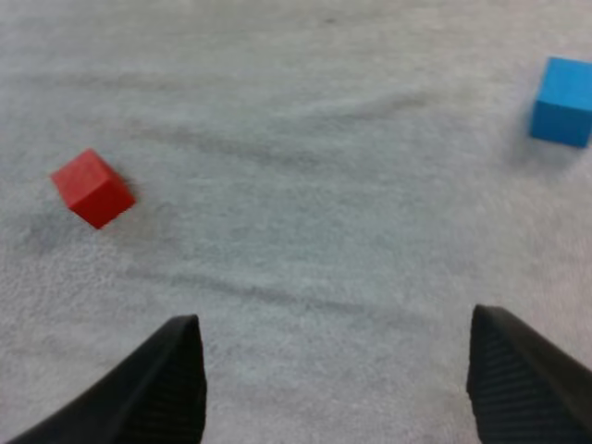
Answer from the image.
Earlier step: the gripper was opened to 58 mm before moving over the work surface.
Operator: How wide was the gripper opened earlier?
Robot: 58 mm
Operator: For this photo, is pixel <376, 163> or pixel <504, 289> closer to the camera?
Robot: pixel <504, 289>
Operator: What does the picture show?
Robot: A red cube and a blue cube sit on a wrinkled grey surface, with two dark gripper fingers at the bottom edge.
Operator: So how far away from us is the blue cube at <564, 114> in this picture? Roughly is fine.
Robot: roughly 0.37 m
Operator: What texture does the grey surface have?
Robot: It looks mottled, with soft wrinkles running across it.
Operator: How far does the red cube at <92, 189> lie from the point of view of this shot? Roughly is fine.
Robot: roughly 0.43 m
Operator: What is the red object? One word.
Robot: Cube
